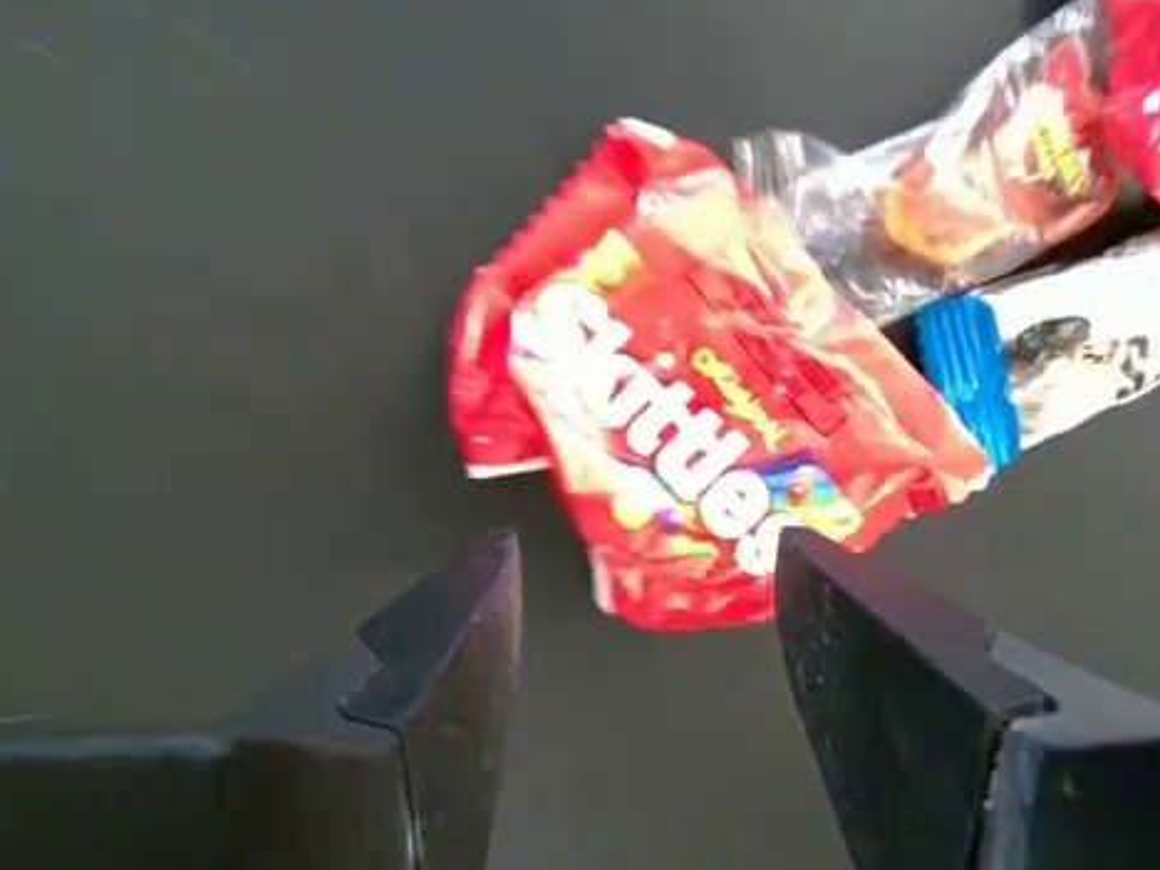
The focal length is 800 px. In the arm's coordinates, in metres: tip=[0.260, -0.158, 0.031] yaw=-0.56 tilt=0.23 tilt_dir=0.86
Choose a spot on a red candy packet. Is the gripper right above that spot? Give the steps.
Red candy packet: at (663, 345)
Spot straight below the gripper: (643, 520)
Gap right in the image: about 0.004 m
Gap up in the image: about 0.028 m
Image right, in the arm's axes = (cos(yaw), sin(yaw)) = (cos(-0.56), sin(-0.56)) = (0.847, -0.531)
Image up, in the arm's axes = (-sin(yaw), cos(yaw)) = (0.531, 0.847)
Move = gap right * image right + gap up * image up = 0.004 * (0.847, -0.531) + 0.028 * (0.531, 0.847) = (0.018, 0.022) m
Target = tip + move = (0.260, -0.158) + (0.018, 0.022) = (0.278, -0.136) m
Distance to move = sqrt(0.018^2 + 0.022^2) = 0.028 m
Lined up (within 0.02 m)? 0.028 >= 0.02, so no
